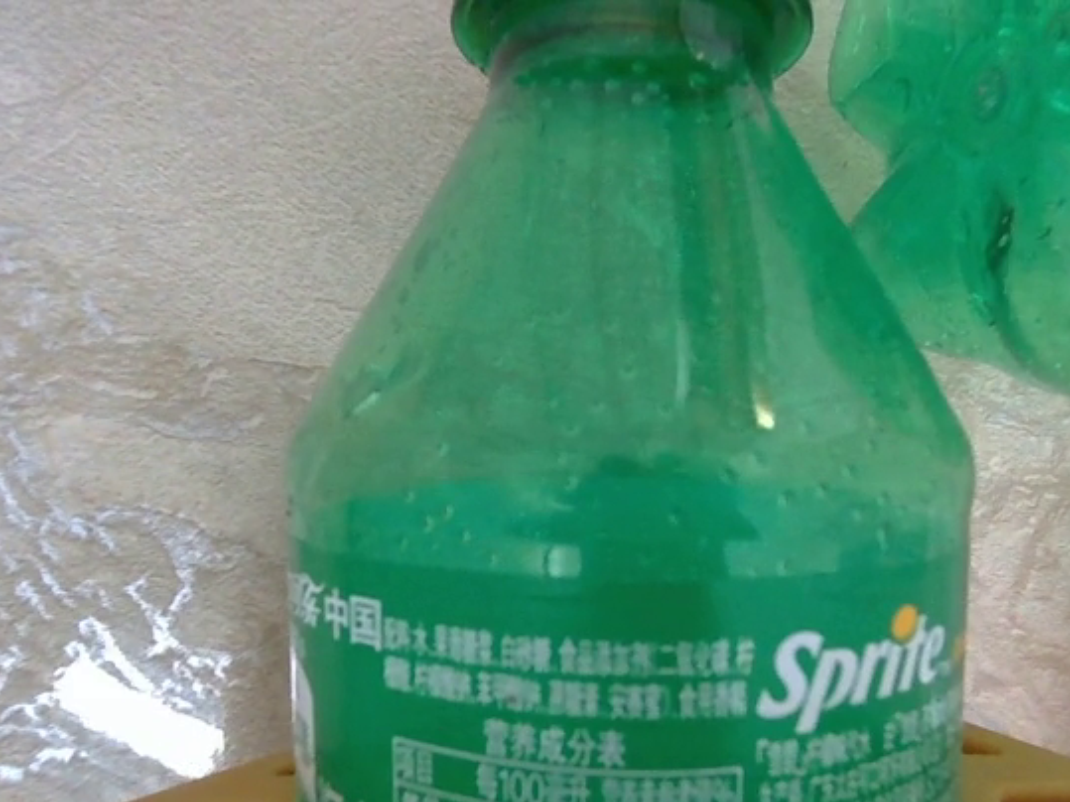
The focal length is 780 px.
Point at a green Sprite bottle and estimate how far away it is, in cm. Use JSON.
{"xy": [630, 598], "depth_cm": 5.1}
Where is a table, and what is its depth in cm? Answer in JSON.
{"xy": [114, 677], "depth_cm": 9.5}
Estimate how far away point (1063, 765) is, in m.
0.075
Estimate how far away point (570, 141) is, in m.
0.064
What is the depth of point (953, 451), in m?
0.064
